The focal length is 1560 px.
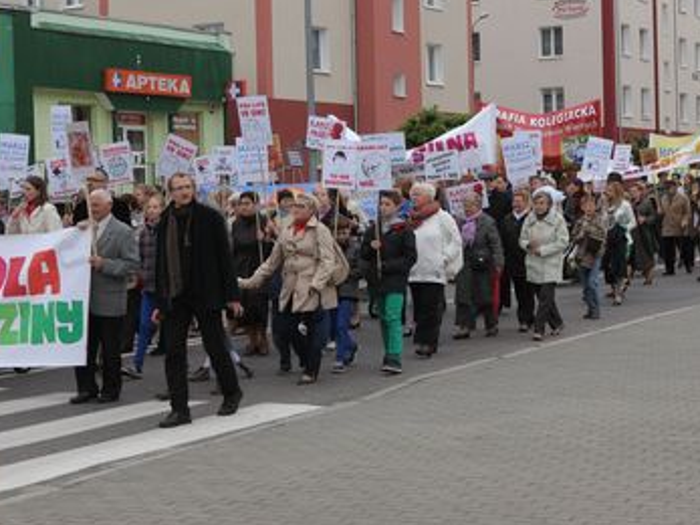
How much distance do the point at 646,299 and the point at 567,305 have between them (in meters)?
1.50

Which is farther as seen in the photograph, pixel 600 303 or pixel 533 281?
pixel 600 303

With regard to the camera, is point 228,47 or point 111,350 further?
point 228,47

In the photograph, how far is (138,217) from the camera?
700 inches

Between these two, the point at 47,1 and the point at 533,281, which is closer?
the point at 533,281

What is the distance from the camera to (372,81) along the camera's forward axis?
49.0 metres

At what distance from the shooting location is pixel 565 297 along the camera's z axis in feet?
76.8

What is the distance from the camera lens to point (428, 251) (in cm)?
1541

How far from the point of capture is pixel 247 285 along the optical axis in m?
14.8

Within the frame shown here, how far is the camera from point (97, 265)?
41.7ft

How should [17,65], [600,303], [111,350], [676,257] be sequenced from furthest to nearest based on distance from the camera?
[17,65]
[676,257]
[600,303]
[111,350]

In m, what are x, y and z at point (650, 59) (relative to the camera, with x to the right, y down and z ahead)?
(13.81, -9.32, 71.41)

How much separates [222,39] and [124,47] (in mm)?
4989

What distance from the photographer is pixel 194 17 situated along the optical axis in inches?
1855

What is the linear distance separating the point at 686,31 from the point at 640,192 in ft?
167

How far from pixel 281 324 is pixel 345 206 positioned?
149 inches

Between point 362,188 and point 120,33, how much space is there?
81.2 ft

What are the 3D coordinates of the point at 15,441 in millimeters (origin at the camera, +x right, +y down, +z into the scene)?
(-2317, 1235, 10779)

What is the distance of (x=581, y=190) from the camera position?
953 inches

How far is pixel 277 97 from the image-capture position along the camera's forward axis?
151ft

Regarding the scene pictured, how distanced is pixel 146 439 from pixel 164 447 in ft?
1.40

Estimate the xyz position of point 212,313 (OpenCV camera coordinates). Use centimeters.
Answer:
(-102, 38, 1157)

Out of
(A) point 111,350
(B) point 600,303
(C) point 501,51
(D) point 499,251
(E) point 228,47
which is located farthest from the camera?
(C) point 501,51
